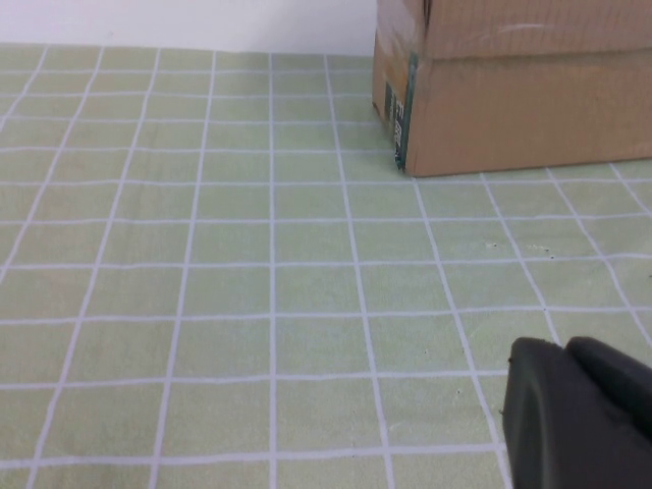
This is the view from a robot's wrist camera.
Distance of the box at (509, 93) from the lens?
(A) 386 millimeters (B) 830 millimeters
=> (A)
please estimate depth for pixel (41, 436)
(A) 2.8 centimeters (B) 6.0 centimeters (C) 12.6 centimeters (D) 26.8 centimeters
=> (D)
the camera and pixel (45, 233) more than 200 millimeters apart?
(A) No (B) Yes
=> (B)
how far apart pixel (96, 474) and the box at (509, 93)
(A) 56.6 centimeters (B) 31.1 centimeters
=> (B)
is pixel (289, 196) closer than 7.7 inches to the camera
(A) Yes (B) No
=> (B)
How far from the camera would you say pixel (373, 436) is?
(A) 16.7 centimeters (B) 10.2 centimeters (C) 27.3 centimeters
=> (C)
